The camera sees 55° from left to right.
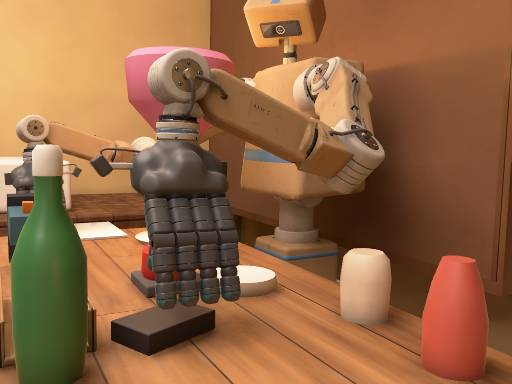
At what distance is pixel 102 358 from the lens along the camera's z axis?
1.910 feet

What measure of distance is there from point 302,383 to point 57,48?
2156mm

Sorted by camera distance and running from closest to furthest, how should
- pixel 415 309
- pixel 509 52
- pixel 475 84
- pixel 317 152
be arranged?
pixel 317 152, pixel 509 52, pixel 475 84, pixel 415 309

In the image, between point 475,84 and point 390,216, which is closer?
point 475,84

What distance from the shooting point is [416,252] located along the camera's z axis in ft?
4.30

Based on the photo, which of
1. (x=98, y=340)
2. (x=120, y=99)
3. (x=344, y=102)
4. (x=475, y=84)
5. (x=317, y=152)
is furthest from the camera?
(x=120, y=99)

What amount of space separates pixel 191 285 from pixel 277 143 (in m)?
0.25

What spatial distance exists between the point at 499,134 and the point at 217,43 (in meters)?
1.64

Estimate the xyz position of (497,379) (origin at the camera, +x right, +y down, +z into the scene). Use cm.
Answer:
(27.1, 21.0, 54.9)

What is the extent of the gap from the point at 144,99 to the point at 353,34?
0.72 metres

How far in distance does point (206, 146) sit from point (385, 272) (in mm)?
2020

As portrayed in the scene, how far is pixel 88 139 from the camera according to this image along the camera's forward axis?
4.485 ft

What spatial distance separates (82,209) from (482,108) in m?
1.37

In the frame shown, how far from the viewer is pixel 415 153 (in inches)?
51.31

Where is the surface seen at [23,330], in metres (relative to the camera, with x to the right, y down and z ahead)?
(-0.236, 0.140, 0.497)

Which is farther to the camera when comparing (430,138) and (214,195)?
(430,138)

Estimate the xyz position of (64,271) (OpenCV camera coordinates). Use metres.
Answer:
(-0.195, 0.081, 0.499)

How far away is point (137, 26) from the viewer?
7.915 feet

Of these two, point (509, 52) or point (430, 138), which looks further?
point (430, 138)

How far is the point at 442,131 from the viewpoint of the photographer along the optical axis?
4.012 ft

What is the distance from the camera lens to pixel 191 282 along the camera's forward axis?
0.60 metres

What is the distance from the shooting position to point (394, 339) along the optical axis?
658 millimetres

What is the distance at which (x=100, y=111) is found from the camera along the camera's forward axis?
7.770 ft
